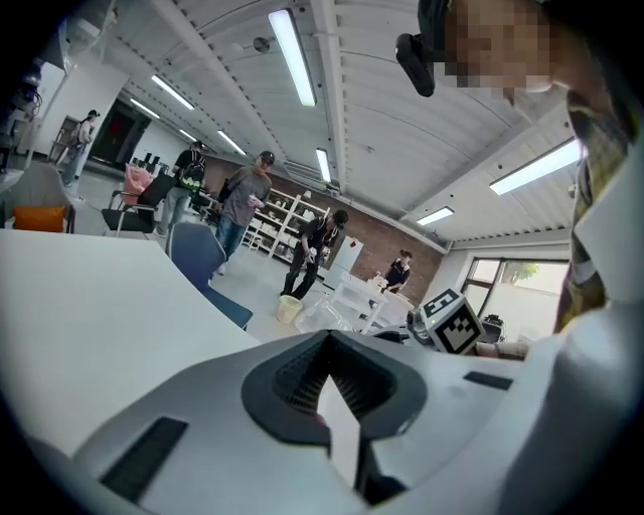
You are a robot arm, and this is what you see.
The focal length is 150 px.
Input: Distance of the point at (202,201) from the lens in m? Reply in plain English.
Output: It's roughly 4.14 meters from the lens.
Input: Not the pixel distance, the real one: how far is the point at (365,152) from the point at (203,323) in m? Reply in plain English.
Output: I get 3.07 meters.
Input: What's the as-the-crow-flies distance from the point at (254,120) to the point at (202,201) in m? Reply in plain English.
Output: ~3.36 meters
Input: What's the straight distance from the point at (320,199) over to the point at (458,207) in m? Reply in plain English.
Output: Approximately 3.41 meters.
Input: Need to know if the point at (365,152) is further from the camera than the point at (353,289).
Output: yes
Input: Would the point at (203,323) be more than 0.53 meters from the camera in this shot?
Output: no
